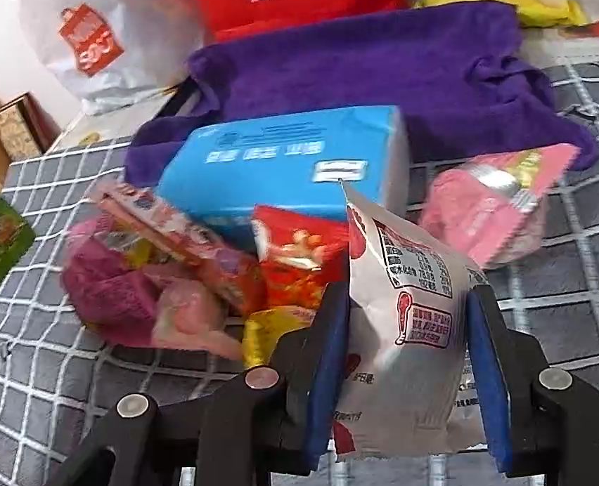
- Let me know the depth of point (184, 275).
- 10 inches.
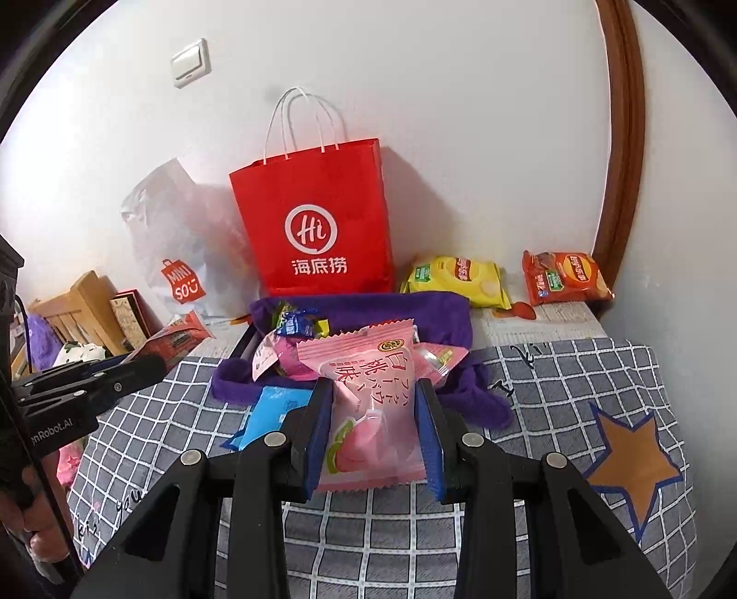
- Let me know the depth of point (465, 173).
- 17 inches.
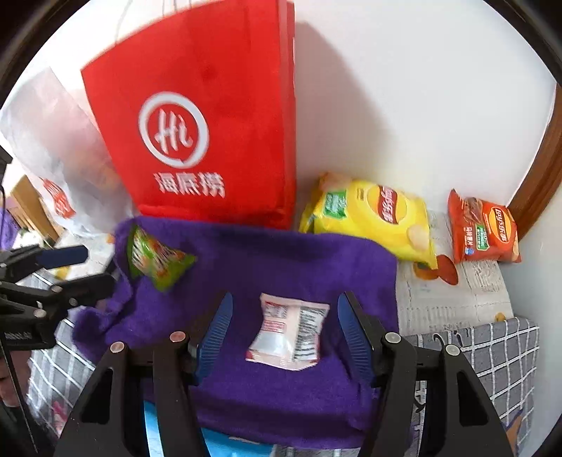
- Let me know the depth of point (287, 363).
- 7 inches.
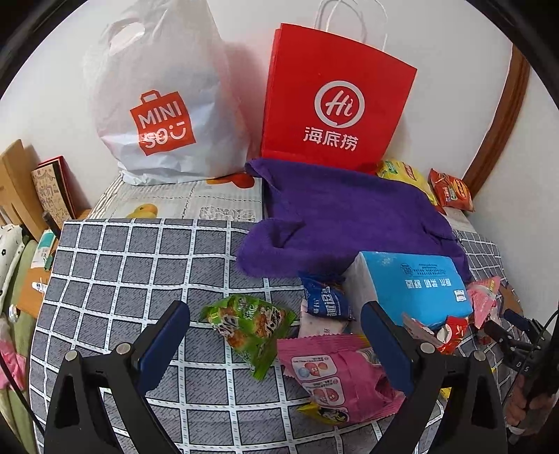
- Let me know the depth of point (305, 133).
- 13 inches.
